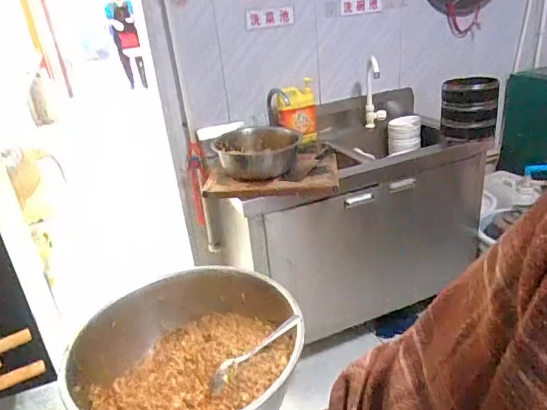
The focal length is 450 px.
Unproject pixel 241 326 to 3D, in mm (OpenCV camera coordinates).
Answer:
(-57, 216, 807)

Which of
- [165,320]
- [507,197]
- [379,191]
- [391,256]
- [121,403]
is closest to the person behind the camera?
[121,403]

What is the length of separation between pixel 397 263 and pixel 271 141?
2.260ft

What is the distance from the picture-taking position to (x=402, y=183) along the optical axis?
5.272 feet

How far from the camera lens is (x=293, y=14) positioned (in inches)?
63.45

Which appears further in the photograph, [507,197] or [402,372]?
[507,197]

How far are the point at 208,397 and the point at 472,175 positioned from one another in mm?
1448

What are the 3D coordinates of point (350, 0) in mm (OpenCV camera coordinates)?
(278, -745, 1649)

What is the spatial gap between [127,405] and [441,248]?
142.5 centimetres

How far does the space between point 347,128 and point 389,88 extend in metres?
0.385

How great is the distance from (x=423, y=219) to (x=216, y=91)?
0.915 m

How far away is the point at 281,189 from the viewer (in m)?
1.357

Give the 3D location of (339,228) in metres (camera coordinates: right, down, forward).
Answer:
(0.230, 0.083, 1.574)

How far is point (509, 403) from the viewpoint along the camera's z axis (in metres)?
0.169

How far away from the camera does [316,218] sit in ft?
4.927

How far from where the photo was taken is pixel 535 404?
162 millimetres

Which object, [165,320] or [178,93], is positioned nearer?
[165,320]

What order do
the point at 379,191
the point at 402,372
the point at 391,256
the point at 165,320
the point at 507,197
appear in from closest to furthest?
the point at 402,372, the point at 165,320, the point at 379,191, the point at 391,256, the point at 507,197

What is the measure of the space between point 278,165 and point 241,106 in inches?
17.21

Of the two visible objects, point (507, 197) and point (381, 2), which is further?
point (507, 197)

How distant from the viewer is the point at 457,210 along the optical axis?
178.2cm

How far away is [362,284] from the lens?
1731 millimetres

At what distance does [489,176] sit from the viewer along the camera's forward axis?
2366mm
